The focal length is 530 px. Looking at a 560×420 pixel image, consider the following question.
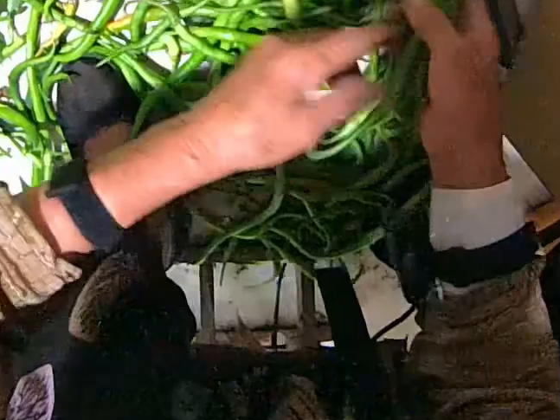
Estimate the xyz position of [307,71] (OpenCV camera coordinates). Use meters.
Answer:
(0.017, -0.082, 0.313)

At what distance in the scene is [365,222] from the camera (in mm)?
595

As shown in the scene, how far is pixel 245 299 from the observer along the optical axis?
0.713 meters

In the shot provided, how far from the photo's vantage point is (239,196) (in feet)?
2.074

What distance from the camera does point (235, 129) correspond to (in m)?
0.311

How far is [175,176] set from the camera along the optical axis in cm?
31.2

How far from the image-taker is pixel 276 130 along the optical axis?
0.314m

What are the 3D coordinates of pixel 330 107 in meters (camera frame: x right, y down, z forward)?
(0.031, -0.062, 0.319)

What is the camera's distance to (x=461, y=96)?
31.3cm

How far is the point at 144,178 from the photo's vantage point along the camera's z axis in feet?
1.017

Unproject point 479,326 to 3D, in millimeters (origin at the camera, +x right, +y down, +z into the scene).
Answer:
(129, 81, 328)

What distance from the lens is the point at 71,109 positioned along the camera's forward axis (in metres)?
0.500
